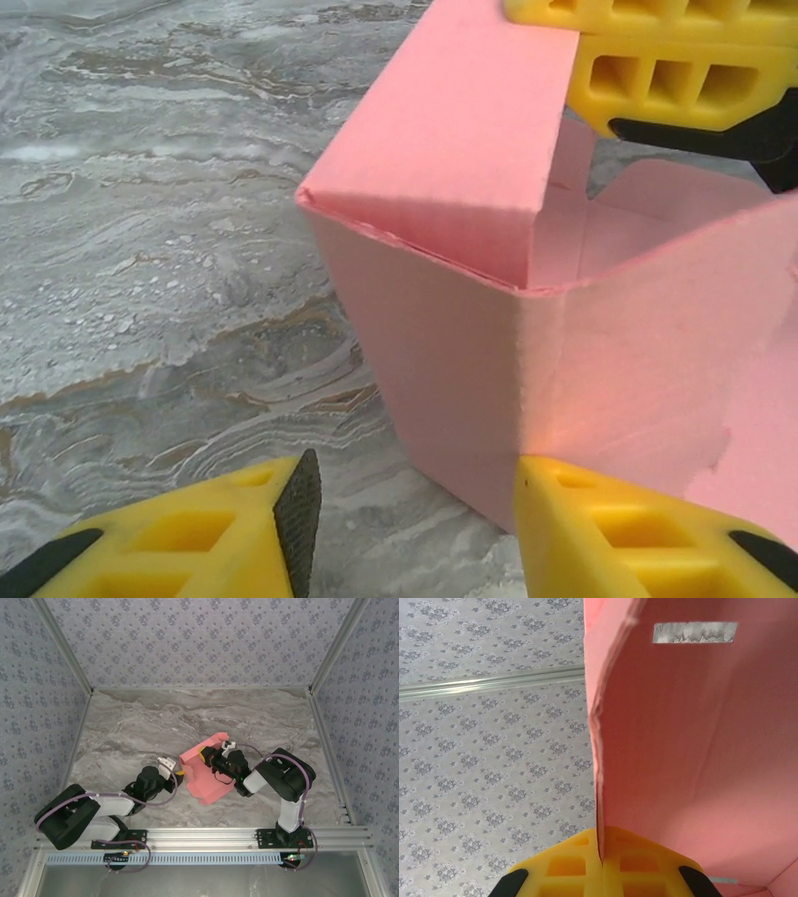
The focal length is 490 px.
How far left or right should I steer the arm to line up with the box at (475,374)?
right by 11mm

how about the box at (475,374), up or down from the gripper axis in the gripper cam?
up

